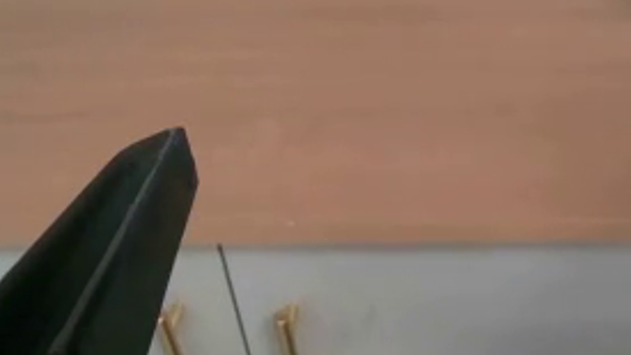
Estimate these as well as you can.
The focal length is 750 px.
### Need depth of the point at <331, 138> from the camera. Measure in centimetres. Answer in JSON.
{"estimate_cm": 48.9}

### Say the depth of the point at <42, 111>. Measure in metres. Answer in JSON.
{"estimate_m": 0.548}

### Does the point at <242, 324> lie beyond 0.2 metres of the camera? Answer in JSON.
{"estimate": true}

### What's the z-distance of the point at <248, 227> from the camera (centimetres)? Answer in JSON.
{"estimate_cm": 43.7}

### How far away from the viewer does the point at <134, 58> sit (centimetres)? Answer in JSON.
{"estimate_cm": 59.2}

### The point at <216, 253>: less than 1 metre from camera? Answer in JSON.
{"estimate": true}

